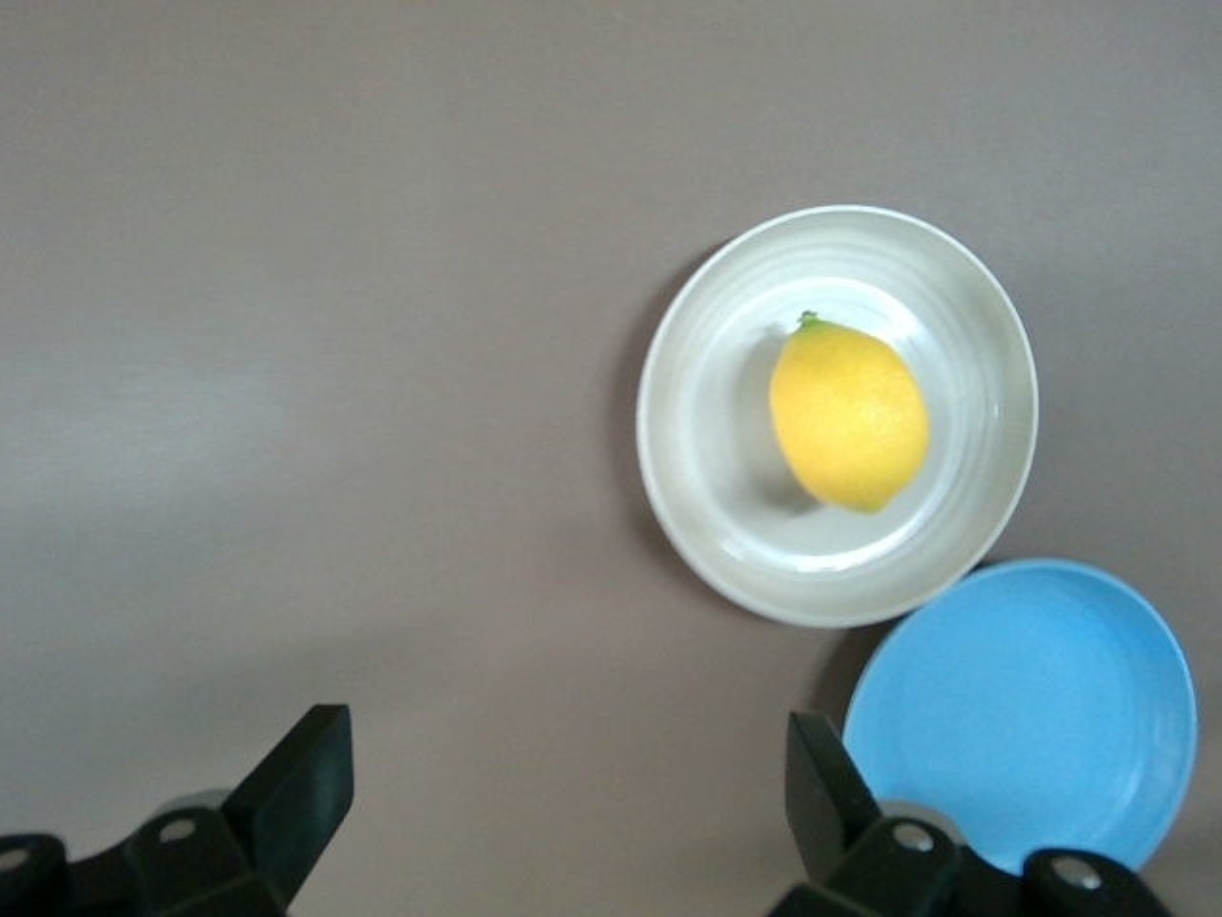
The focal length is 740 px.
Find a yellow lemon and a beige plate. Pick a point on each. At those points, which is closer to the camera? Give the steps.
Yellow lemon: pixel (848, 415), depth ≈ 30.9 cm
Beige plate: pixel (707, 497), depth ≈ 35.6 cm
Depths: 30.9 < 35.6
Closer: yellow lemon
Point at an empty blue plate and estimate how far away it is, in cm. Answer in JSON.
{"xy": [1022, 705], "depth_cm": 39.8}
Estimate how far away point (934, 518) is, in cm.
37.2
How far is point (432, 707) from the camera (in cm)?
36.2
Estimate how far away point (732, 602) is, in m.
0.377
